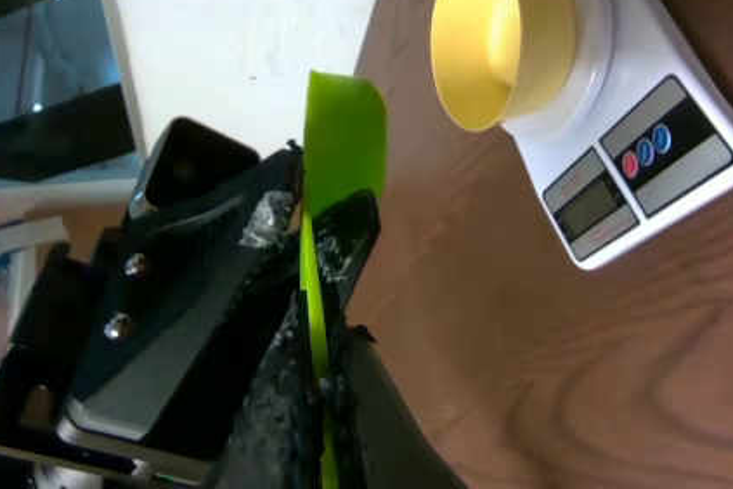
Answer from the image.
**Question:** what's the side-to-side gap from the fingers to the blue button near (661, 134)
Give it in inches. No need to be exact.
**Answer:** Just about 8 in to the right.

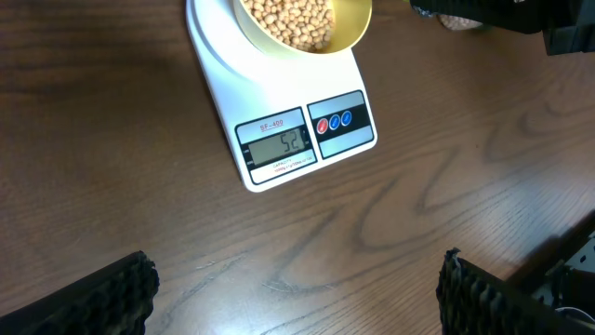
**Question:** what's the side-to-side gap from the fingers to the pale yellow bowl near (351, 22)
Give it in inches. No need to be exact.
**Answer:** Just about 2 in to the right.

